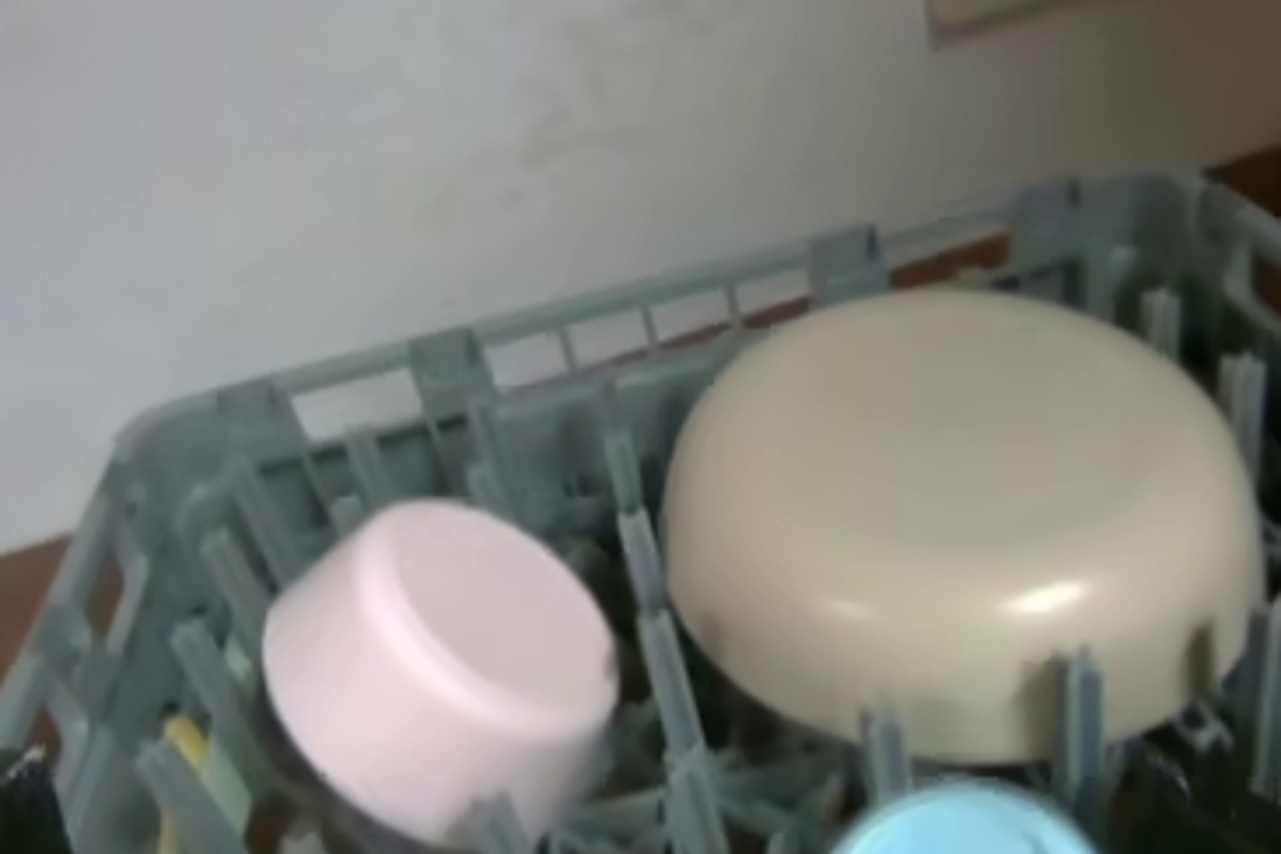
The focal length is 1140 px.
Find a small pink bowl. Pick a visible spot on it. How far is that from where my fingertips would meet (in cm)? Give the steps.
Where the fingertips would meet: pixel (589, 812), depth: about 9.5 cm
Small pink bowl: pixel (435, 645), depth: about 33.3 cm
Ahead = object depth - fingertip depth = 33.3 - 9.5 = 23.8 cm
Right of the fingertips: about -4.5 cm
Down from the fingertips: about 3.9 cm
Straight-line distance = sqrt(ahead^2 + right^2 + down^2) = sqrt(23.8^2 + (-4.5)^2 + 3.9^2) = 24.5 cm
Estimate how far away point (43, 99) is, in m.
0.546
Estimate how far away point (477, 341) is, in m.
0.527
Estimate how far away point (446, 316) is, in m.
0.648
